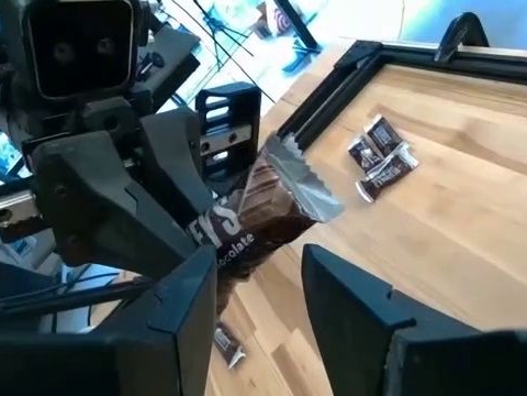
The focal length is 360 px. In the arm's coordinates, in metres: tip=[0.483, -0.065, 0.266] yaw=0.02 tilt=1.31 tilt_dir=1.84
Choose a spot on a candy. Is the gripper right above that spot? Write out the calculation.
Candy: pixel (250, 224)
Spot straight below the gripper: (265, 258)
Offset right in the picture: about 0.003 m
Offset up in the picture: about 0.005 m
Picture right, in the arm's axes = (cos(yaw), sin(yaw)) = (cos(0.02), sin(0.02)) = (1.000, 0.020)
Picture up, in the arm's axes = (-sin(yaw), cos(yaw)) = (-0.020, 1.000)
Move = offset right * picture right + offset up * picture up = 0.003 * (1.000, 0.020) + 0.005 * (-0.020, 1.000) = (0.003, 0.005) m
Goal = tip + move = (0.483, -0.065) + (0.003, 0.005) = (0.486, -0.060) m
Length of the move = sqrt(0.003^2 + 0.005^2) = 0.006 m
Lined up (within 0.02 m)? 0.006 < 0.02, so yes
